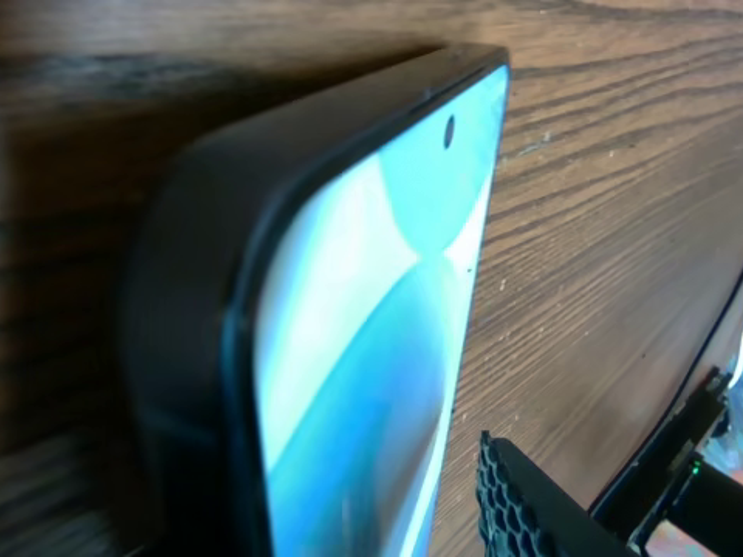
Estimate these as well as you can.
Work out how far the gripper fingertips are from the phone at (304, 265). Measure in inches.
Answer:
I'd put it at 2.3 inches.
